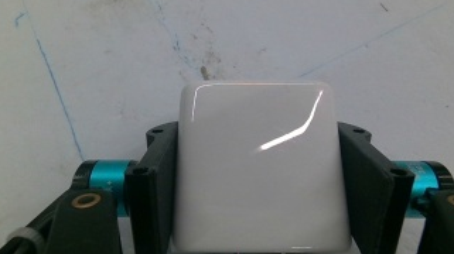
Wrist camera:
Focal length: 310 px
What's the range from the camera to the white plug block at column 262, row 202 in m? No need to be exact. Return JSON. Answer: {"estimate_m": 0.07}
How wide is the white plug block at column 262, row 202 from the gripper's point of view in m? No need to be exact. Return JSON. Answer: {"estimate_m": 0.04}
